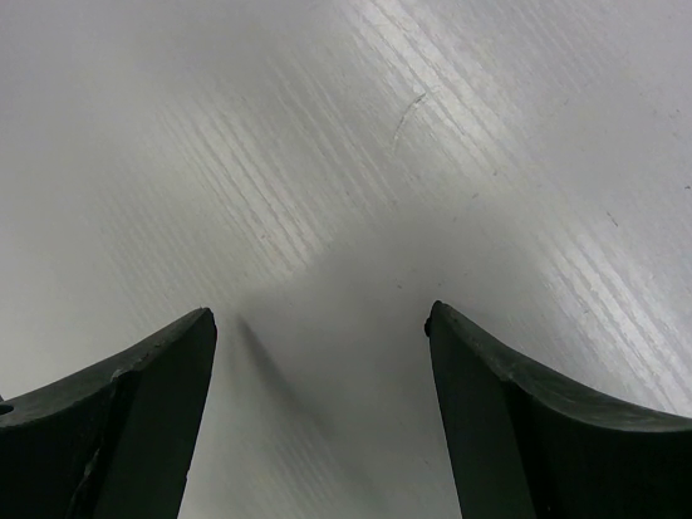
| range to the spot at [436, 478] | 0.152 meters |
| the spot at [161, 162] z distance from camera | 0.159 meters |
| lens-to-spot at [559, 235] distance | 0.136 meters |
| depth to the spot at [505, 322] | 0.142 meters |
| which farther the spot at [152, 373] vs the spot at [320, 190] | the spot at [320, 190] |
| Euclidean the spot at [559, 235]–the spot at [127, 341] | 0.143 meters |
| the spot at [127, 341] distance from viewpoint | 0.171 meters |
